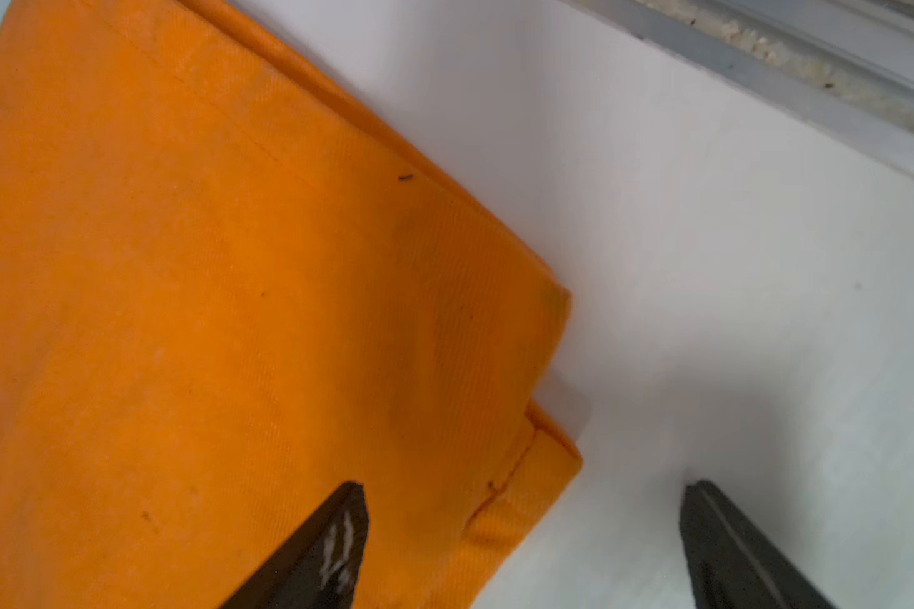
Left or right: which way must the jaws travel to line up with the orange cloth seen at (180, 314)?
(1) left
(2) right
1

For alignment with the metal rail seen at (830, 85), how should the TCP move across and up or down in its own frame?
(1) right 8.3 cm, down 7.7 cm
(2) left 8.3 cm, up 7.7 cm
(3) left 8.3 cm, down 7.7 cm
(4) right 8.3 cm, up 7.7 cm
4

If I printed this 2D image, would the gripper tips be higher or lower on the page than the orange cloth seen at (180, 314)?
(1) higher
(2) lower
2

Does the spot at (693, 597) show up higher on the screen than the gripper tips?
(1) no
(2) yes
1

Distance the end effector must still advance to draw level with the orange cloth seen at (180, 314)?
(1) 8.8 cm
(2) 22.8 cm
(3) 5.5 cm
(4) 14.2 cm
3

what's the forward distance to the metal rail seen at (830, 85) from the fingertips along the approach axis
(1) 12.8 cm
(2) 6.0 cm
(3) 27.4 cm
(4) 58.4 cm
2

